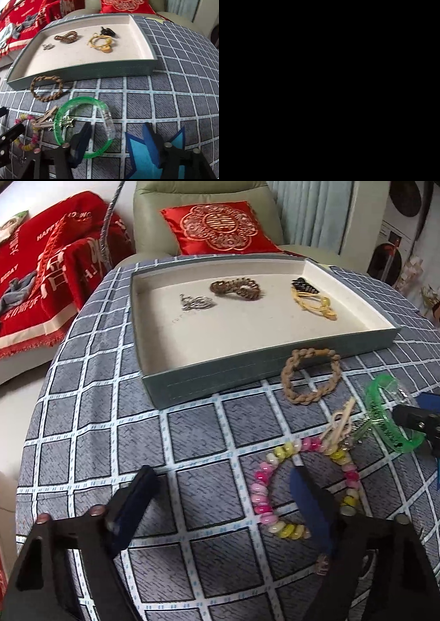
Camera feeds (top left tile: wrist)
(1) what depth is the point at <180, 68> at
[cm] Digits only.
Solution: 16.9
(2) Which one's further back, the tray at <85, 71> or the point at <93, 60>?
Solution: point at <93, 60>
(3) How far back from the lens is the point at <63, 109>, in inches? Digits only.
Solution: 4.7
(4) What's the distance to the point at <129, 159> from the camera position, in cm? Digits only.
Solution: 9.9
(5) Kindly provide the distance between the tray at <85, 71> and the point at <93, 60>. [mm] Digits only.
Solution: 46
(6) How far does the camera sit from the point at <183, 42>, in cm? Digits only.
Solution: 22.5
